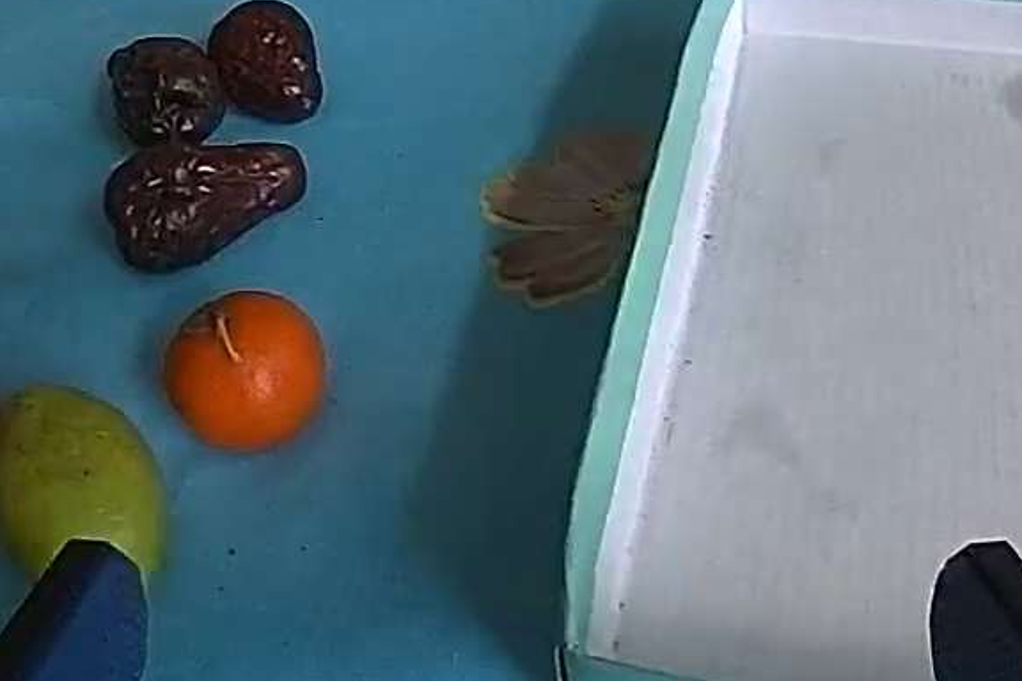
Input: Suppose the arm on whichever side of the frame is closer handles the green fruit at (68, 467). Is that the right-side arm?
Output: no
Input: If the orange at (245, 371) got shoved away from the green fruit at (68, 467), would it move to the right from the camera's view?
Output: yes
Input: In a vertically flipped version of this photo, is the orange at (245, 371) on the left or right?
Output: left
